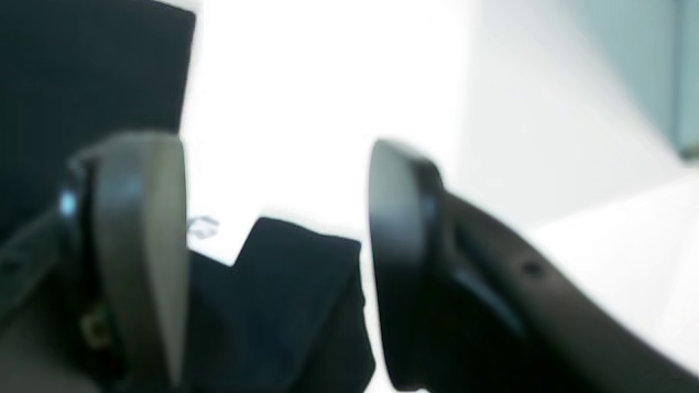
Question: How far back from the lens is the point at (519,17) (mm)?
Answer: 309 millimetres.

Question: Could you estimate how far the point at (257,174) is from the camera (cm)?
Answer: 24.2 centimetres.

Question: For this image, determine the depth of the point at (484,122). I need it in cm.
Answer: 28.9 centimetres.

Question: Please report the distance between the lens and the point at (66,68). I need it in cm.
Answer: 21.9 centimetres.

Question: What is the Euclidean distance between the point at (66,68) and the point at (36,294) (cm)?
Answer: 17.1 centimetres.

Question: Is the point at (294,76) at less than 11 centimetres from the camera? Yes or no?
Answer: No.

